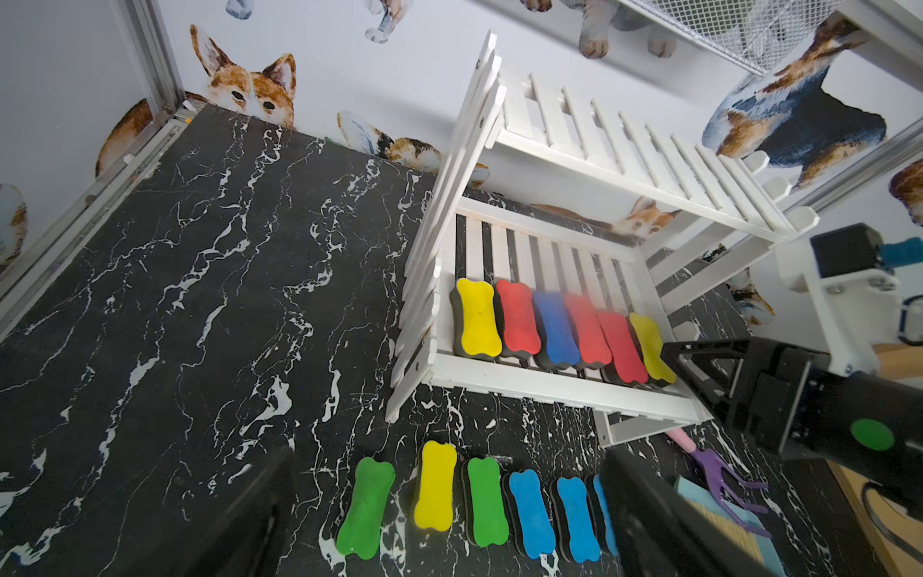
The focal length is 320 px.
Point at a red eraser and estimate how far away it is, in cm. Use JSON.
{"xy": [629, 367], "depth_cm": 30.8}
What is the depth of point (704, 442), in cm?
48.7
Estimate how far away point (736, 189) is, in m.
0.286
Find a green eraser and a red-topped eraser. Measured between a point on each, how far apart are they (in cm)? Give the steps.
Green eraser: pixel (360, 532), depth ≈ 28.2 cm
Red-topped eraser: pixel (514, 293), depth ≈ 31.1 cm
Gap across the image ≈ 24.0 cm
Depth gap = 31.1 - 28.2 = 2.9 cm
Distance = √(gap across the image² + depth gap²) = √(24.0² + 2.9²) = 24.2 cm
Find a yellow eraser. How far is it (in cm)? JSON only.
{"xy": [434, 513], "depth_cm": 31.2}
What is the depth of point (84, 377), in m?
0.293
